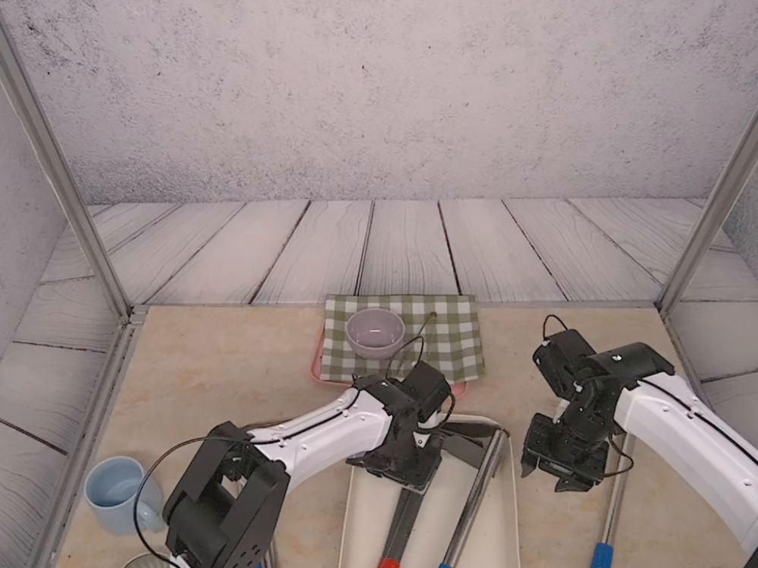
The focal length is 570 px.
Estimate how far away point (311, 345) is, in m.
1.17
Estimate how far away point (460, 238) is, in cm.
115.6
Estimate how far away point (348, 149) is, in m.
1.01
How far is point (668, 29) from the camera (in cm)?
85.6
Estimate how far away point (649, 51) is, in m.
0.88
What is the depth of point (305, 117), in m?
0.96
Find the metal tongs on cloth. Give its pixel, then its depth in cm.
(431, 318), 118.7 cm
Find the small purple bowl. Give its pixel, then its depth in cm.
(367, 330), 114.0 cm
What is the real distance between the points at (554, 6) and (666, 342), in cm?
69.7
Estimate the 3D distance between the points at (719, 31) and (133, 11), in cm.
86.9
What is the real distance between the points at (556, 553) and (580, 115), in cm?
71.4
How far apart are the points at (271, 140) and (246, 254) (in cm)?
26.5
